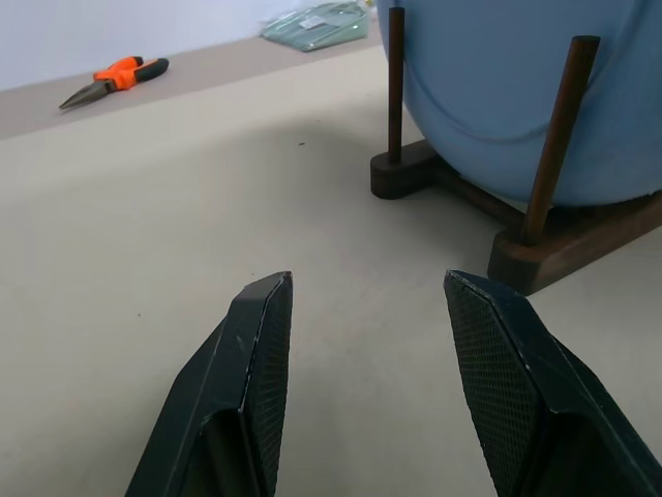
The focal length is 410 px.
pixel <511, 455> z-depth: 0.068 m
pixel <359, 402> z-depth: 0.129 m
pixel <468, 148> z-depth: 0.186 m
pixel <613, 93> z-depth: 0.126 m
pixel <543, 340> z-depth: 0.069 m
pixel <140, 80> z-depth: 0.470 m
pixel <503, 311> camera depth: 0.075 m
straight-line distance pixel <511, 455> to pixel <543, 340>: 0.020 m
